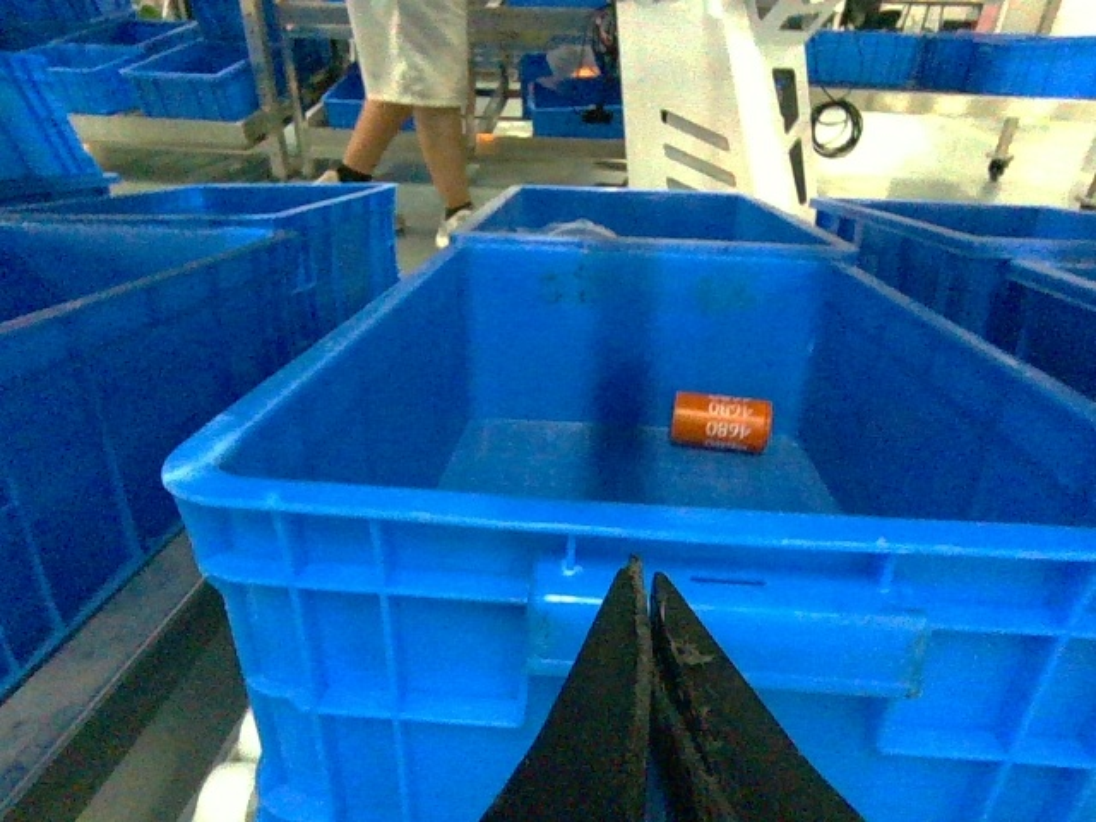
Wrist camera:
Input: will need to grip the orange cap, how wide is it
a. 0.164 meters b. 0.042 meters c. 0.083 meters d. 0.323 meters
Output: b
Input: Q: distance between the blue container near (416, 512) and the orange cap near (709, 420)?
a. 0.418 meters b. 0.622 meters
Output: a
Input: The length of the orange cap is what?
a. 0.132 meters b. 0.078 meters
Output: b
